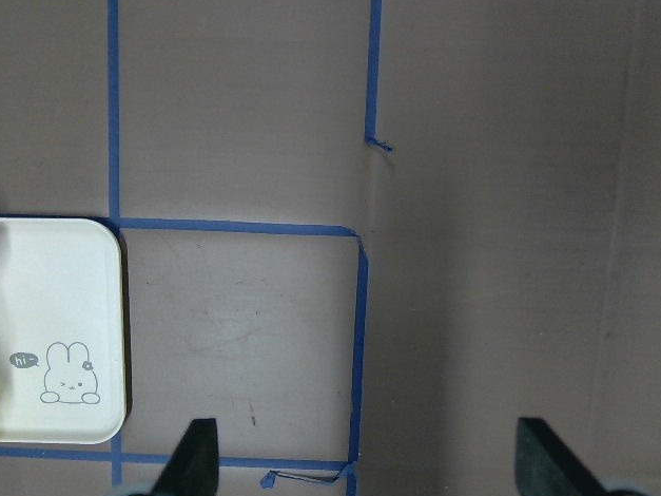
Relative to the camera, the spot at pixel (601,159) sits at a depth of 461 millimeters.
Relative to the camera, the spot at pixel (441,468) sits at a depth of 495 millimeters.
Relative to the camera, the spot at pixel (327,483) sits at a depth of 498 millimeters.
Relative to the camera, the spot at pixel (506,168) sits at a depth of 462 millimeters.
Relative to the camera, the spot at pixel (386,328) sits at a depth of 480 millimeters.
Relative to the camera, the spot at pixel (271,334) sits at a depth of 481 millimeters.
